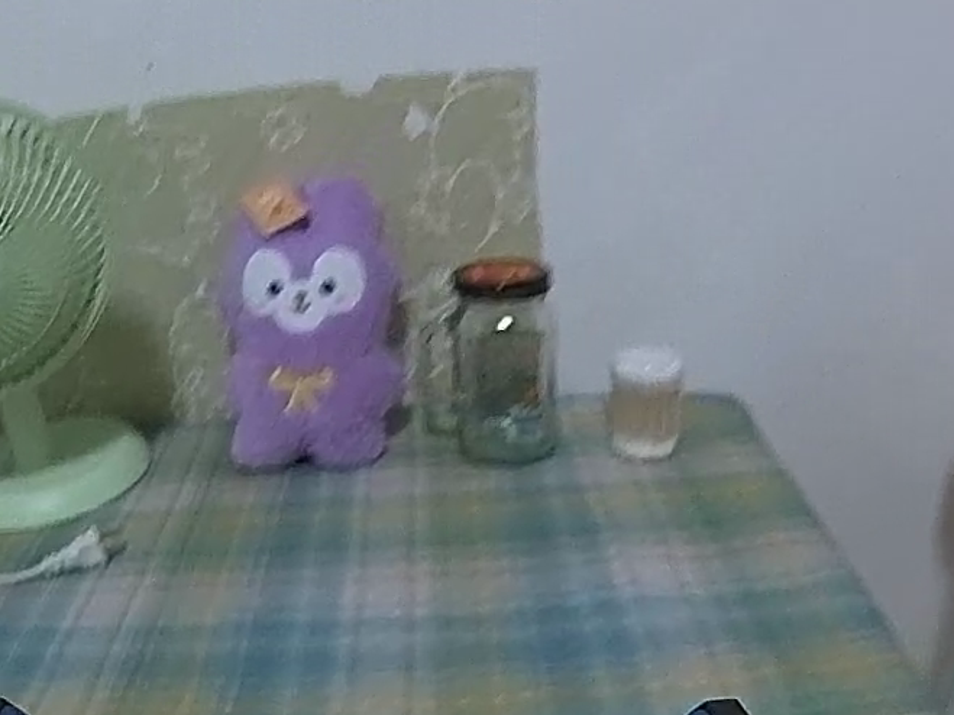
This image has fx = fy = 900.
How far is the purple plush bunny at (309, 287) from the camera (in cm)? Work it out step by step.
Physical span ≈ 21.7 cm
Edge pixels: (304, 184), (319, 463)
Span in pixels = sqrt((319 - 304)^2 + (463 - 184)^2) = 279 px
Depth = focal length * physical span / span in pixels = 900 * 21.7 / 279 = 70.0 cm
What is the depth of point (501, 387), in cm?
63.5
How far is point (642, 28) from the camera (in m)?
0.609
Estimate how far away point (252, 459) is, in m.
0.683
